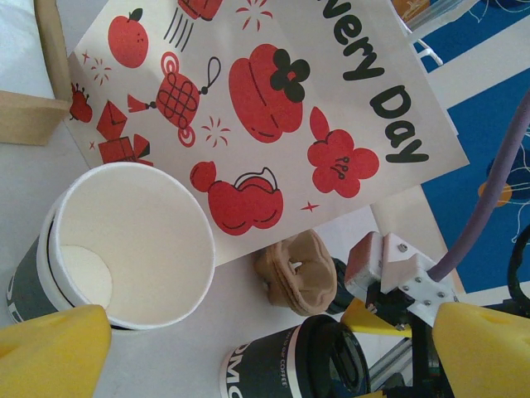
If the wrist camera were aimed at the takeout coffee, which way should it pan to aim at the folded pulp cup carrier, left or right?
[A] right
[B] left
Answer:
A
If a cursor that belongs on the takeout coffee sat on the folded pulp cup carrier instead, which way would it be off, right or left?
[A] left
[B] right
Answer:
B
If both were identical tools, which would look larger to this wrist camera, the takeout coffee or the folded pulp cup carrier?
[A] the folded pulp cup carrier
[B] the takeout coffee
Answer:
B
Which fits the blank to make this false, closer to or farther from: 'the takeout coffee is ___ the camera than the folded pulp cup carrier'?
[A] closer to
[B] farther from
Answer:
B
